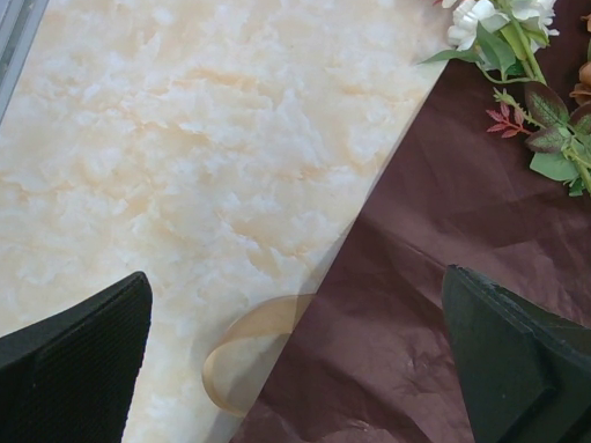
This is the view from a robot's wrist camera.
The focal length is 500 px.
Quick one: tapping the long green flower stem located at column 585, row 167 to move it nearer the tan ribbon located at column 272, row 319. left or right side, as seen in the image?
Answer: right
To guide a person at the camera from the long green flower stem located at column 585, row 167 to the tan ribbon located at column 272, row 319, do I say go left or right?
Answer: left
